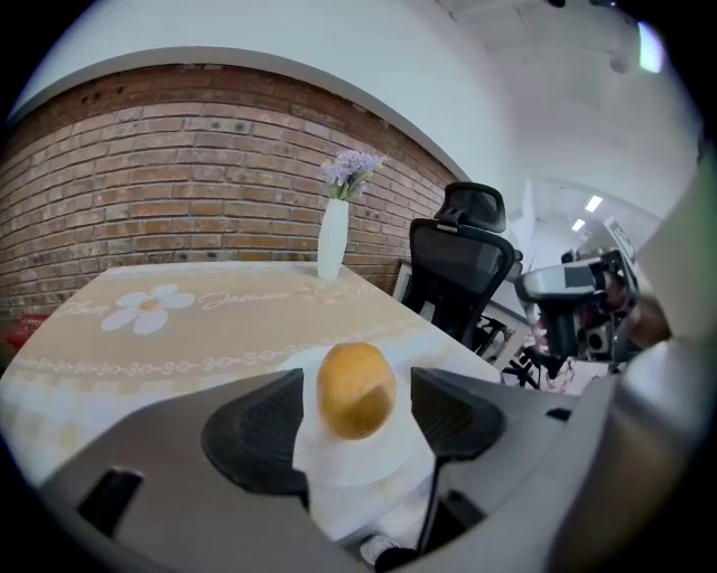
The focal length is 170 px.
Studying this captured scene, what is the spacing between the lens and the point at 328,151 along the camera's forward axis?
593 millimetres

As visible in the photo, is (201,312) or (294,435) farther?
(201,312)

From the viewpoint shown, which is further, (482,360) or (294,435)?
(482,360)

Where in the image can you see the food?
(356, 388)

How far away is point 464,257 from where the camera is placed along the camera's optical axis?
60.1 centimetres

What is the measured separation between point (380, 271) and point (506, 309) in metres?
0.70

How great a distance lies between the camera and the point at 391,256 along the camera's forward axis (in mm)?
1037

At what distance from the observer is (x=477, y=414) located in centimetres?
4.1

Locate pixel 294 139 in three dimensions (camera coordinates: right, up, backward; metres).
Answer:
(-0.246, 0.561, -0.503)

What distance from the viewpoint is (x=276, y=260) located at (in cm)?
66.6

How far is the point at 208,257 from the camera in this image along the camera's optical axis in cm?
51.0

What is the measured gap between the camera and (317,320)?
285mm

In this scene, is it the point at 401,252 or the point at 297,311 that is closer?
the point at 297,311

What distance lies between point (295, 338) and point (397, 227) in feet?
2.98

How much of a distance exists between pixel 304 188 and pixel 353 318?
1.908 feet

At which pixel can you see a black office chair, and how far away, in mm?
(459,263), 625 mm

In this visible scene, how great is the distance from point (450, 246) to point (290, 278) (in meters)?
0.62

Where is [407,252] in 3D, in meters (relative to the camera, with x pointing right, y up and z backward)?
(0.328, 0.227, -1.104)

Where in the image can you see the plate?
(370,460)

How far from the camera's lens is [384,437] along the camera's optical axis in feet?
0.40
